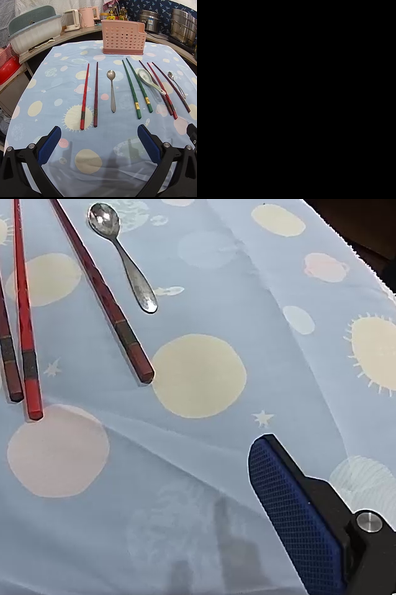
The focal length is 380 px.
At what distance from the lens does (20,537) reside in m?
0.144

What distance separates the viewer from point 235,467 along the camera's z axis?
7.12 inches

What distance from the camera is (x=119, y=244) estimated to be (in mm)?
255

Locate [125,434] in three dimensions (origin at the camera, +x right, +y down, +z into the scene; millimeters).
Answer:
(-34, 18, 181)

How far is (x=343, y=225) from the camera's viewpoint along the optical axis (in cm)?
68.2

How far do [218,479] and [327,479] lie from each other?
0.057 m

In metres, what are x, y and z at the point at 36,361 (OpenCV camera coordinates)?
(-0.086, -0.018, 0.193)

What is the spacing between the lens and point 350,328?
0.807ft

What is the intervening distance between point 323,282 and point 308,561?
22.8 cm

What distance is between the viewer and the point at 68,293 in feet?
0.733

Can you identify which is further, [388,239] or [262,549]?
[388,239]

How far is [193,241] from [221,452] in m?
0.165

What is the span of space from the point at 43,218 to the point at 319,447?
0.256m

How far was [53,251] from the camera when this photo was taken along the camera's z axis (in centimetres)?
24.3

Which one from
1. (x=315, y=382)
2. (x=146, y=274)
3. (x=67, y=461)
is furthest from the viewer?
(x=146, y=274)

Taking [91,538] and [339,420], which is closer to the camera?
[91,538]

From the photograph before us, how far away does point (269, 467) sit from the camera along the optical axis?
0.112m

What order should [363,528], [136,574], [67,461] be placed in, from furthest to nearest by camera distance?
[67,461]
[136,574]
[363,528]

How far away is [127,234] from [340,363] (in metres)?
0.176

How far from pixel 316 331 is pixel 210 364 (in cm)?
7.9

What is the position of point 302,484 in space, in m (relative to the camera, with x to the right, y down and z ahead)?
(0.028, 0.023, 0.097)

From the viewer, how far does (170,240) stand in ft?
0.869
